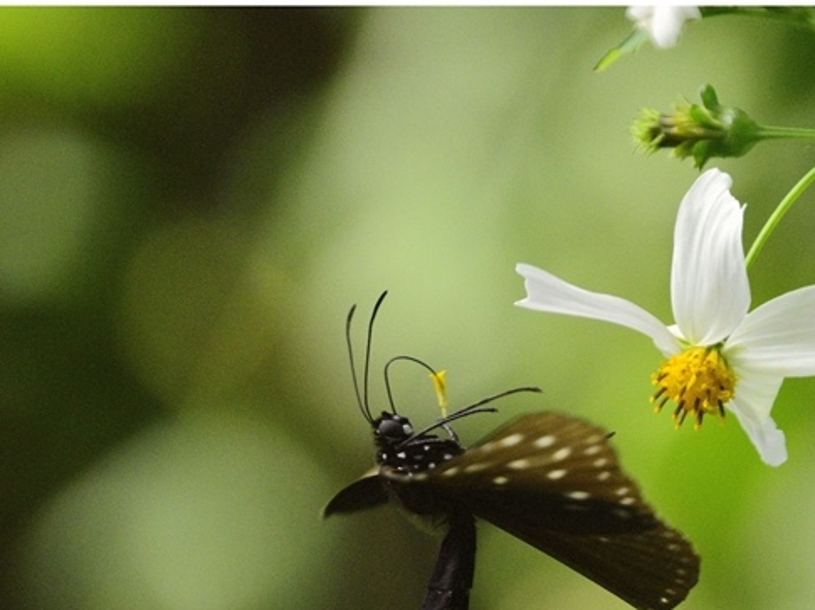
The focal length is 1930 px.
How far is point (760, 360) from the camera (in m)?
0.179
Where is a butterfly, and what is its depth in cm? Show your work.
Position in the image: (520, 499)
Opposite edges: (372, 469), (696, 568)
Size in the image = sqrt((696 - 372)^2 + (568 - 469)^2) = 339 px
Physical size: about 3.1 cm
Distance from the camera = focal length * physical size / size in the image = 1930 * 3.1 / 339 = 17.6 cm
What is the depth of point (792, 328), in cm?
17.5
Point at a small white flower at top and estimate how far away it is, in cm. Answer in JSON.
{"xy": [725, 325], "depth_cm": 17.7}
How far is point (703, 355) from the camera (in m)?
0.179
